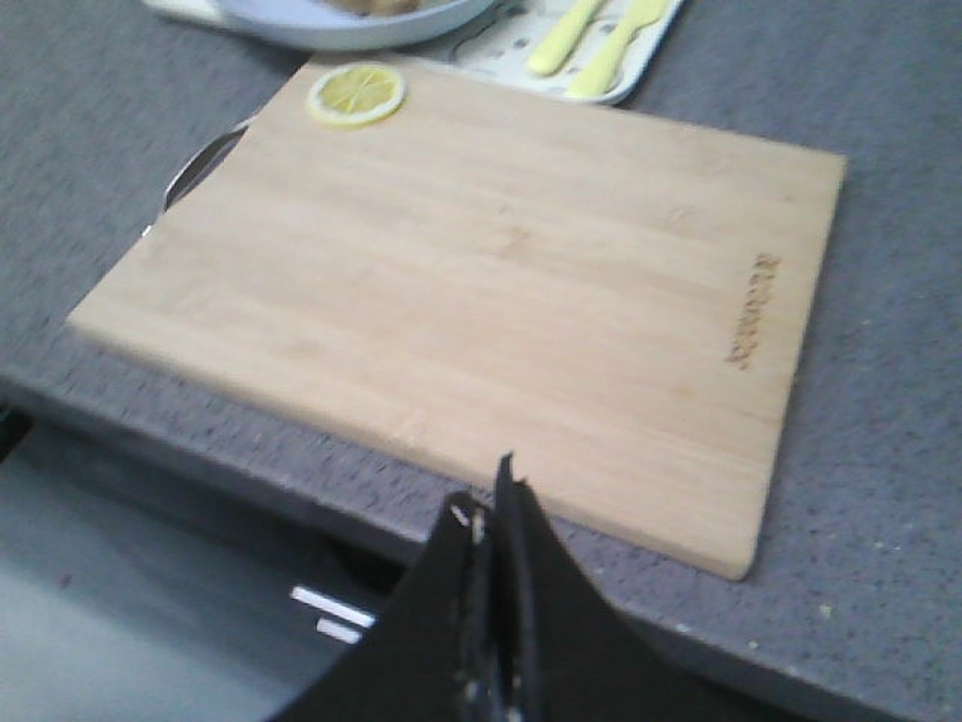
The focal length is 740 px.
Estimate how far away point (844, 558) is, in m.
0.287
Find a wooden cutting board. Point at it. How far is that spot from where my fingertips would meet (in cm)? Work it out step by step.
Where the fingertips would meet: at (495, 546), depth ≈ 11.7 cm
Wooden cutting board: at (459, 282), depth ≈ 36.2 cm
Forward = object depth − fingertip depth = 36.2 − 11.7 = 24.5 cm
Right of the fingertips ≈ -1.1 cm
Down from the fingertips ≈ -6.2 cm
Distance = √(forward² + right² + down²) = √(24.5² + (-1.1)² + (-6.2)²) = 25.3 cm
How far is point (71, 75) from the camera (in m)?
0.511
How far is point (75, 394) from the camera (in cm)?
35.5
